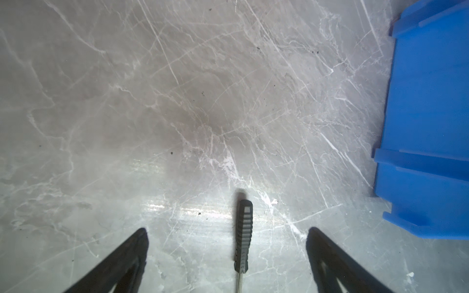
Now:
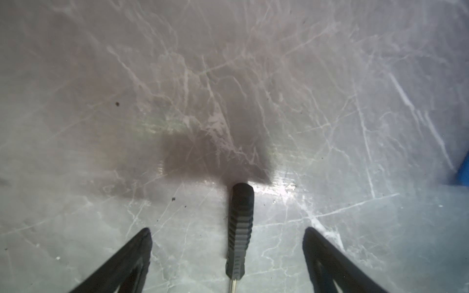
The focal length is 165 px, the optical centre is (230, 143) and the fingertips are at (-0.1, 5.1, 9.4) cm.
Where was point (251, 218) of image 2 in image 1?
[252, 222]
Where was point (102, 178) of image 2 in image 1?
[154, 200]
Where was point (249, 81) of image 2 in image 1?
[246, 139]
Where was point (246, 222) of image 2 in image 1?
[249, 224]
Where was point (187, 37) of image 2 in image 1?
[213, 117]
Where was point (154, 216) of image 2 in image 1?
[185, 227]
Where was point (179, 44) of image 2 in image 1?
[209, 121]
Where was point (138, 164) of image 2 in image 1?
[179, 190]
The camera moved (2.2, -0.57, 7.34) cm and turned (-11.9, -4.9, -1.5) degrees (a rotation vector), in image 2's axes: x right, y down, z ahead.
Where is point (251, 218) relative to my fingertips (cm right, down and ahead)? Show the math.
In image 1: (252, 222)
Lens distortion: small, but non-square pixels can throw off triangulation
Estimated depth ≈ 11.2 cm
Right of the camera ≈ 1.4 cm
Down from the camera ≈ 4.8 cm
Offset = (right, down, depth) - fingertips = (1.4, 4.8, 11.2) - (-0.1, 5.1, 9.4) = (1.5, -0.3, 1.8) cm
Between the fingers? no
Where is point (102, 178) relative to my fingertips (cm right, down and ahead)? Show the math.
In image 1: (154, 200)
Lens distortion: small
Corrected for the turn = (154, 200) rotated by (11.9, 4.9, 1.5) degrees = (173, 161)
Disparity in x = 173 - 102 = 71 px
Pixels from centre = 173 - 230 = -57 px
Depth = (focal length × move right - pixels from centre × move ahead) / disparity = (165 × 2.2 - (-57) × 7.34) / 71 = (363 - (-418.38)) / 71 = 781.38 / 71 = 11.0 cm
Right of the camera ≈ -8.6 cm
Down from the camera ≈ 2.1 cm
Offset = (right, down, depth) - fingertips = (-8.6, 2.1, 11.0) - (-0.1, 5.1, 9.4) = (-8.5, -3.0, 1.6) cm
Between the fingers? no
